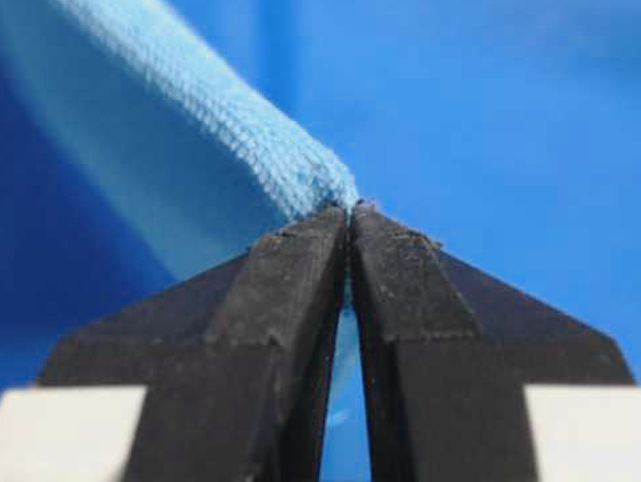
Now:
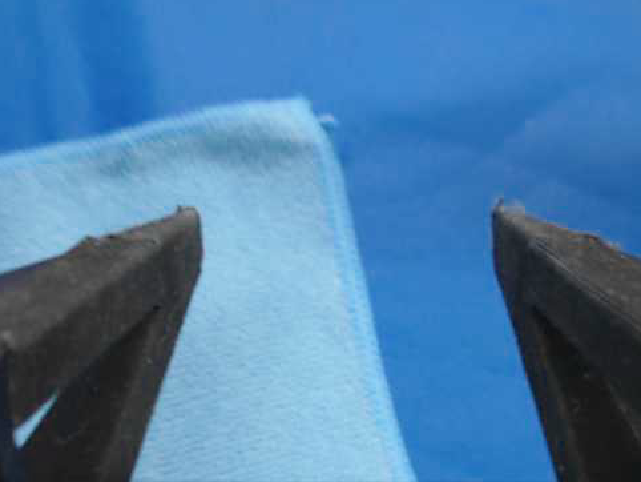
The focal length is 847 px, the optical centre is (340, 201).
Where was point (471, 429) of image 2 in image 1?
[462, 169]
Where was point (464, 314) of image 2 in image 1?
[470, 100]
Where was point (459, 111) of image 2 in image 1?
out of view
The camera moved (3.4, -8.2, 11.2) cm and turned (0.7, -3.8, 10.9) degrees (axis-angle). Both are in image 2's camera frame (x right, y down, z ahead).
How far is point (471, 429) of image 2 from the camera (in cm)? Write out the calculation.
Same point in image 1: (462, 169)
Lens distortion: small
Without the rotation = (462, 169) rotated by (-0.7, 3.8, -10.9) degrees = (512, 151)
Shift in y = 151 - 429 = -278 px
Pixels from centre = 151 - 201 = -50 px
Depth = (focal length × move down - pixels from centre × move ahead) / shift = (847 × (-8.2) - (-50) × 11.2) / (-278) = (-6945.4 - (-560)) / (-278) = -6385.4 / (-278) = 23.0 cm
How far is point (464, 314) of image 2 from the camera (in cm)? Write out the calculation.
Same point in image 1: (470, 100)
Lens distortion: small
Without the rotation = (470, 100) rotated by (-0.7, 3.8, -10.9) degrees = (507, 81)
Shift in y = 81 - 314 = -233 px
Pixels from centre = 81 - 201 = -120 px
Depth = (focal length × move down - pixels from centre × move ahead) / shift = (847 × (-8.2) - (-120) × 11.2) / (-233) = (-6945.4 - (-1344)) / (-233) = -5601.4 / (-233) = 24.0 cm
